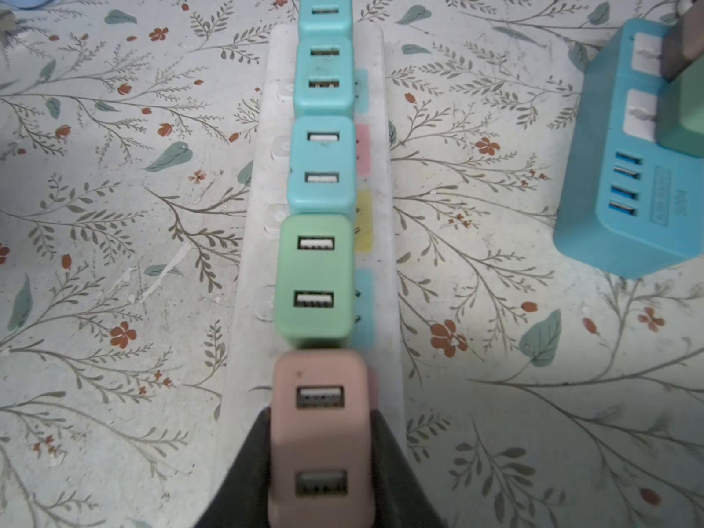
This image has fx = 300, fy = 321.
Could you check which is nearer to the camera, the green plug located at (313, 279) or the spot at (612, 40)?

The green plug located at (313, 279).

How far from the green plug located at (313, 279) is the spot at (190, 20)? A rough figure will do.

0.28 metres.

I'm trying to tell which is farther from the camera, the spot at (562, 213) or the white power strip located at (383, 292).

The spot at (562, 213).

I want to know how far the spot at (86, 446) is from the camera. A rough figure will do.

0.14 metres.

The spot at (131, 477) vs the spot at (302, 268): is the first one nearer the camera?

No.

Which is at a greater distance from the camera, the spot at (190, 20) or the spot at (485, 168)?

The spot at (190, 20).

